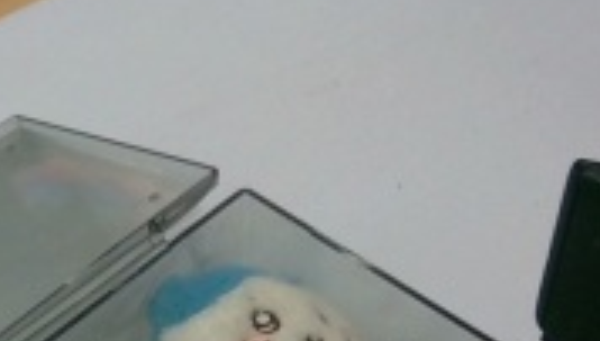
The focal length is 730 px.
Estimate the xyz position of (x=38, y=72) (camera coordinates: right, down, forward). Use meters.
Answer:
(-0.122, -0.046, 0.329)

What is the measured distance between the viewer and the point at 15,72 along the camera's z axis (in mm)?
328

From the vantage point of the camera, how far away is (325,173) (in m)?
0.289

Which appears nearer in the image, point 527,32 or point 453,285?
point 453,285

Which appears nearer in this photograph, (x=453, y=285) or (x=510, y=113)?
(x=453, y=285)

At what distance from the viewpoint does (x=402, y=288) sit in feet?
0.626

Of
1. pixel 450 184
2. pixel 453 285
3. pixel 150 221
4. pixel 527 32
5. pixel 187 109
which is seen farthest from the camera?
pixel 527 32

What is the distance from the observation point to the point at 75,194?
0.846ft

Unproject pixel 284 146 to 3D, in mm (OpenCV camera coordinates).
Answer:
(-7, -9, 299)

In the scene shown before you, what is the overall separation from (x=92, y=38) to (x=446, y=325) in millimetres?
237

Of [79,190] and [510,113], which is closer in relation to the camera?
[79,190]

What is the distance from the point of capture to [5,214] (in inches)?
10.05

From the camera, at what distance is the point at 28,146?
28.2cm

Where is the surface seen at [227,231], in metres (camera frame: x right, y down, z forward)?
(-0.021, 0.018, 0.211)

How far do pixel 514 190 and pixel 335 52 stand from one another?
0.350 ft

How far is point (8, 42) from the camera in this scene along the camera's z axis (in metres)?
0.346

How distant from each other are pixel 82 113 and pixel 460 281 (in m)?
0.168

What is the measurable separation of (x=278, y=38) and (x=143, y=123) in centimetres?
8.5

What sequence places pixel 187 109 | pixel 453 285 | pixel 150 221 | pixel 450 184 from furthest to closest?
pixel 187 109
pixel 450 184
pixel 453 285
pixel 150 221

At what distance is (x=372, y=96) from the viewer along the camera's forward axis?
327mm

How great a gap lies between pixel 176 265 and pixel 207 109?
0.412ft

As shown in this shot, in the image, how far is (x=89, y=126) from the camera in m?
0.302

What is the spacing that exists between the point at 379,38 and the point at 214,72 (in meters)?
0.081
